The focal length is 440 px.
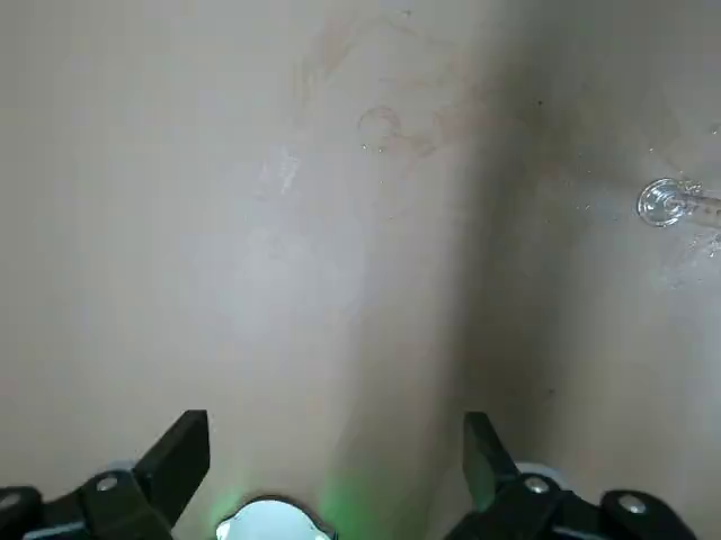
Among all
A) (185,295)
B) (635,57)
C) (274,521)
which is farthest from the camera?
(274,521)

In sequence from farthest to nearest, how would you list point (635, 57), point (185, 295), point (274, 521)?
1. point (274, 521)
2. point (185, 295)
3. point (635, 57)

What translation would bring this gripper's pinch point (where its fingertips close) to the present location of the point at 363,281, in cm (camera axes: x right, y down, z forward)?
(0.9, -4.3, 44.0)

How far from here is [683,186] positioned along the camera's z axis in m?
0.535

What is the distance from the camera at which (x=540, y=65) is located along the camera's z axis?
0.508m

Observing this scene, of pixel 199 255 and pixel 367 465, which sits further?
pixel 367 465

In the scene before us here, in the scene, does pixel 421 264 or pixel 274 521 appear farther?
pixel 274 521

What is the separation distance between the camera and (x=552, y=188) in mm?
546

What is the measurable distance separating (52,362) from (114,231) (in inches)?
9.68

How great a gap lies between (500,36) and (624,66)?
0.148 metres

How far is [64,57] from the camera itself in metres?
0.537

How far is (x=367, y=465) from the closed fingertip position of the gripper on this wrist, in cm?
57.9

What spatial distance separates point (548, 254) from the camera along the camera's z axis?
0.570 metres

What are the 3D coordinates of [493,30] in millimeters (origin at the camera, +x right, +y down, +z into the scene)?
(152, -284, 500)

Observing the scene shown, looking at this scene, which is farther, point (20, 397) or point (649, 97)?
point (20, 397)

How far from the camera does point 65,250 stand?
2.000ft

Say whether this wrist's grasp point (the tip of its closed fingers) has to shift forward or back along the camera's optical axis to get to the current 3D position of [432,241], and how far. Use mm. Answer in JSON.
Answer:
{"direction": "forward", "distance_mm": 419}

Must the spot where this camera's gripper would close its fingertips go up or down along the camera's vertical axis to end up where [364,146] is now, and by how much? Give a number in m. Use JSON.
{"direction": "up", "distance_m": 0.213}

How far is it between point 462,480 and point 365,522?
0.177m

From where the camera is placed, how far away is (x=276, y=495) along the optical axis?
2.325 feet

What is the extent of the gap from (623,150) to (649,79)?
0.081 metres

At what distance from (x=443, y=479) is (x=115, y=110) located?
701 millimetres

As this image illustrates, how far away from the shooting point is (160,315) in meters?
0.630

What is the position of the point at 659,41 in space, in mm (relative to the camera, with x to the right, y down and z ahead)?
(338, -268, 493)

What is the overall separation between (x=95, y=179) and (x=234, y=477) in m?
0.496

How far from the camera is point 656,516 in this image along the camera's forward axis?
0.087m

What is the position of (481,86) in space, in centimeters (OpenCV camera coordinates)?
(14.2, -22.7, 51.8)
